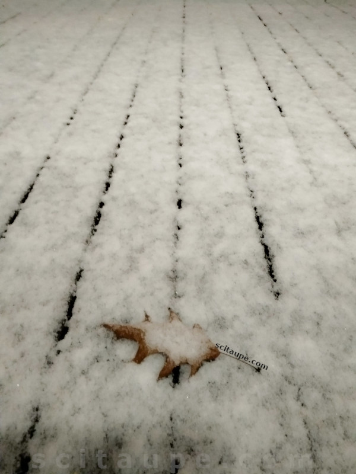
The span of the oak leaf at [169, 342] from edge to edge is 72 mm.
